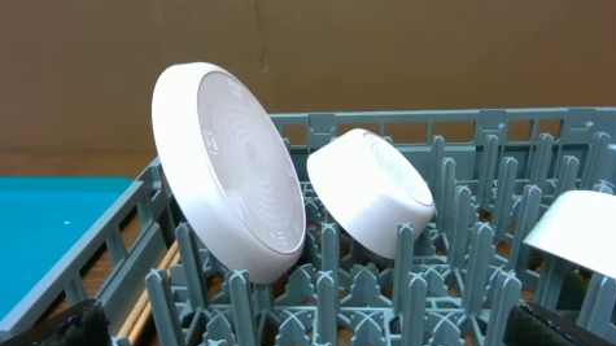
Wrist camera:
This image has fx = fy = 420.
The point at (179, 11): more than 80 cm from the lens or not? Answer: no
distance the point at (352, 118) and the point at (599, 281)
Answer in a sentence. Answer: The point at (352, 118) and the point at (599, 281) sit about 29.1 cm from each other.
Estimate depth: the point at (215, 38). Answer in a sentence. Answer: The point at (215, 38) lies at roughly 57.8 cm from the camera.
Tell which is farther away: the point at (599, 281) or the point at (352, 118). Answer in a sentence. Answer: Comparing the point at (599, 281) with the point at (352, 118), the object at greater depth is the point at (352, 118).
